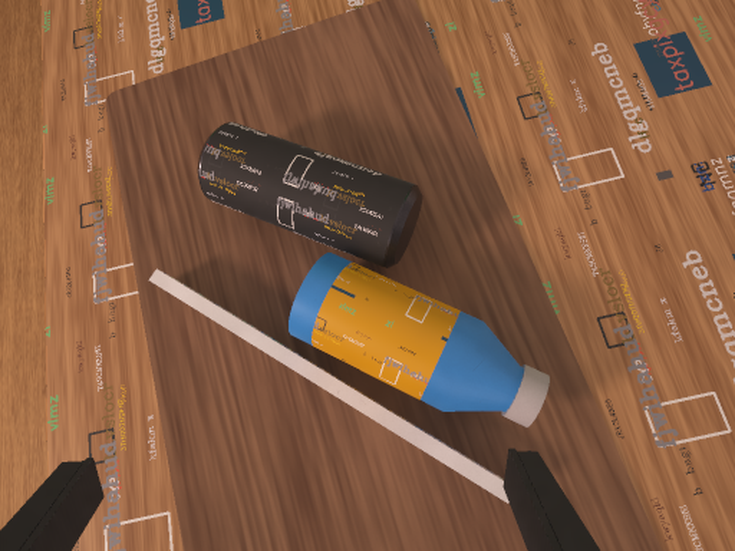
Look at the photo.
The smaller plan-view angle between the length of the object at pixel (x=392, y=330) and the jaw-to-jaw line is 28°.
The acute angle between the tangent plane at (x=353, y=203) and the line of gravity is 78°.
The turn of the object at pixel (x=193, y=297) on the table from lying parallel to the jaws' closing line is 32°.
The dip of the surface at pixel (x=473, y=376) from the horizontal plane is 30°.
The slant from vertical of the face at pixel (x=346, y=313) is 80°.
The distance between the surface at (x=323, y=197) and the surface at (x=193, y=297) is 10.3 centimetres.
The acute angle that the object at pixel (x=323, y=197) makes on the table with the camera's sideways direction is 23°.
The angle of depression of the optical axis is 73°.
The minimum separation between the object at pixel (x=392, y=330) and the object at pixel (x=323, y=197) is 0.5 centimetres.
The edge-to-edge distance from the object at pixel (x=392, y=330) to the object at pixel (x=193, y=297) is 0.8 centimetres.
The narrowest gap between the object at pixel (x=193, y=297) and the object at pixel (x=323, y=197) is 5.5 centimetres.
